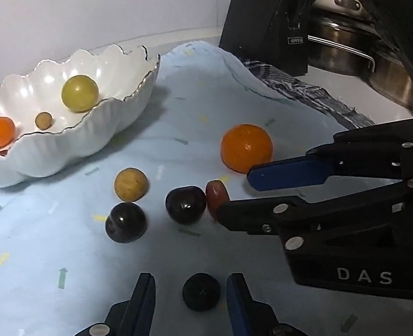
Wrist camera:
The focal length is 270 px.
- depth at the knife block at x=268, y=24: 38.7 centimeters
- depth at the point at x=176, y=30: 47.8 centimeters
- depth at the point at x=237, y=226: 14.6 centimeters
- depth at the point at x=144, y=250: 16.7 centimeters
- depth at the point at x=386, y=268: 6.4 centimeters
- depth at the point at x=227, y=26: 46.7 centimeters
